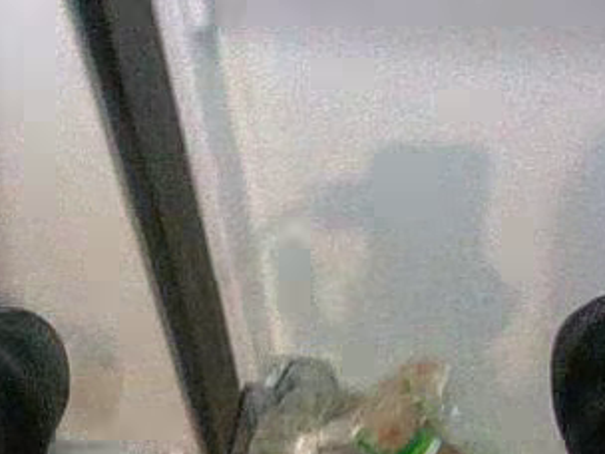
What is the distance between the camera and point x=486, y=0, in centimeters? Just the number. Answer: 33.2
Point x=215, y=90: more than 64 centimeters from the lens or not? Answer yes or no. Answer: no
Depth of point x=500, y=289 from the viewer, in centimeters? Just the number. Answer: 41.2
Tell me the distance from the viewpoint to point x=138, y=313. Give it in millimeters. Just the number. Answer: 486
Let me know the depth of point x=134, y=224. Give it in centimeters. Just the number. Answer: 44.7
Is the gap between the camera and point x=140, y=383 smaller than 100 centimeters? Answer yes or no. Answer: yes
